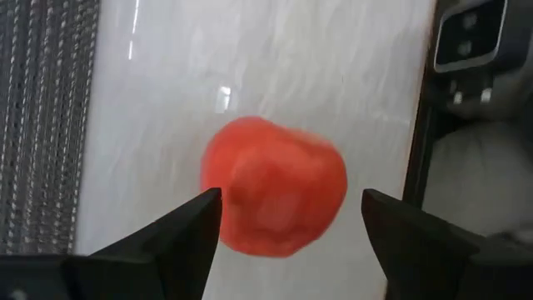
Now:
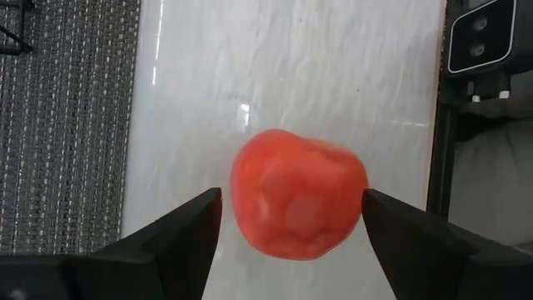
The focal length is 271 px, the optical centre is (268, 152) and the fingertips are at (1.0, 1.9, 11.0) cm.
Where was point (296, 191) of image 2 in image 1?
[271, 185]
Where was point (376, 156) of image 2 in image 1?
[356, 149]
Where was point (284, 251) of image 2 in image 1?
[255, 247]
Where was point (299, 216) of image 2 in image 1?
[272, 211]
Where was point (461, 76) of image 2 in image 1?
[446, 74]
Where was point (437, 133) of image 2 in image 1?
[417, 130]
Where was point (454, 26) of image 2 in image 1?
[443, 22]
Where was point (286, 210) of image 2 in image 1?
[259, 205]
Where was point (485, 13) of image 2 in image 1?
[476, 10]
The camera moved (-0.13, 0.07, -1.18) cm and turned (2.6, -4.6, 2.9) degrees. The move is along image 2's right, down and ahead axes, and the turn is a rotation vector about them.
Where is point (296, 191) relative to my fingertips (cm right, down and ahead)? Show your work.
Match in image 1: (271, 185)
Lens distortion: small
Corrected for the turn = (271, 185) rotated by (-2.6, 4.6, -2.9) degrees = (295, 197)
Parallax in y = 197 - 191 = 6 px, too small to triangulate
Depth ≈ 11.9 cm
Right of the camera = (x - centre x) · depth / focal length = (296 - 268) · 11.9 / 271 = 1.2 cm
Down from the camera = (y - centre y) · depth / focal length = (191 - 152) · 11.9 / 271 = 1.7 cm
From the fingertips = (right, down, depth) - fingertips = (1.2, 1.7, 11.9) - (1.0, 1.9, 11.0) = (0.2, -0.2, 0.9) cm
Would closing now pinch that exact spot? maybe
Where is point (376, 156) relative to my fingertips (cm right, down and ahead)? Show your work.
Match in image 1: (356, 149)
Lens distortion: small
Corrected for the turn = (356, 149) rotated by (-2.6, 4.6, -2.9) degrees = (381, 156)
Parallax in x = 381 - 376 = 5 px, too small to triangulate
Depth ≈ 20.7 cm
Right of the camera = (x - centre x) · depth / focal length = (376 - 268) · 20.7 / 271 = 8.2 cm
Down from the camera = (y - centre y) · depth / focal length = (156 - 152) · 20.7 / 271 = 0.3 cm
From the fingertips = (right, down, depth) - fingertips = (8.2, 0.3, 20.7) - (1.0, 1.9, 11.0) = (7.2, -1.6, 9.7) cm
Would closing now pinch that exact spot? no
